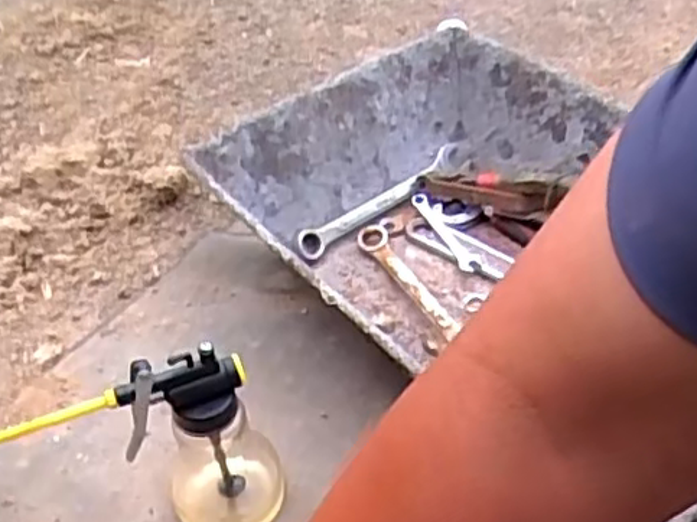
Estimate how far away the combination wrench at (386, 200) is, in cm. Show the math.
Edge pixels: (299, 253), (455, 146)
True size parallel to the image plane ≈ 17.7 cm
Size in pixels = √((455 − 299)² + (253 − 146)²) = 189 px
Focal length ≈ 860 px
Distance = focal length × true size ÷ size in pixels = 860 × 17.7 ÷ 189 = 80.5 cm
